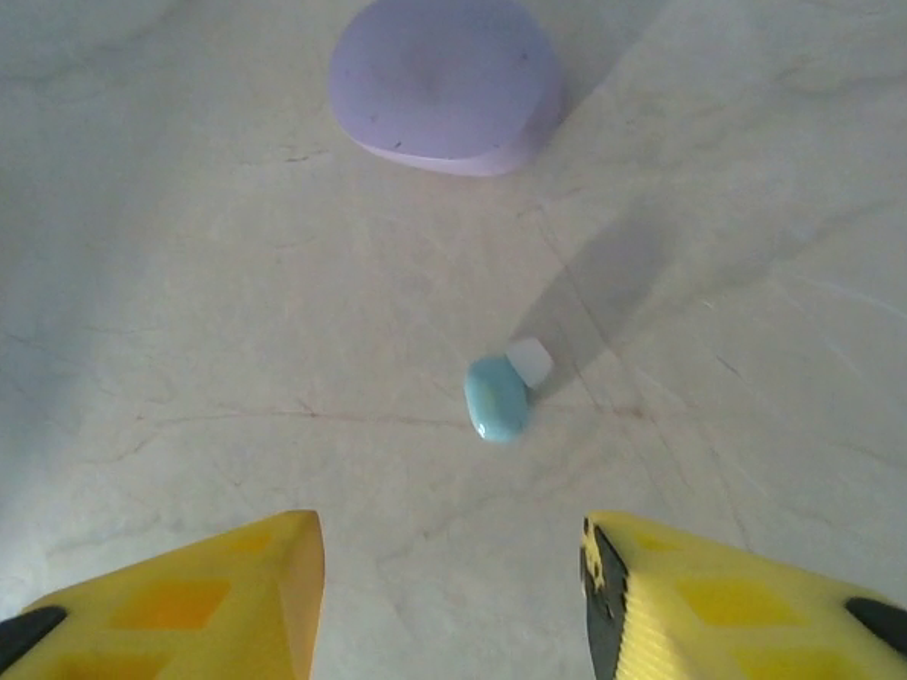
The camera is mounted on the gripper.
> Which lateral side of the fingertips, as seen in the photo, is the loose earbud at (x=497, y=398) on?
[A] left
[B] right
[B] right
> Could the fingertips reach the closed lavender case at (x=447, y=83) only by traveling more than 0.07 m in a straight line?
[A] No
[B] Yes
[B] Yes
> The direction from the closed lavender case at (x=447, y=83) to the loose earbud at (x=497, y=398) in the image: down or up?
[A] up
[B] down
[B] down
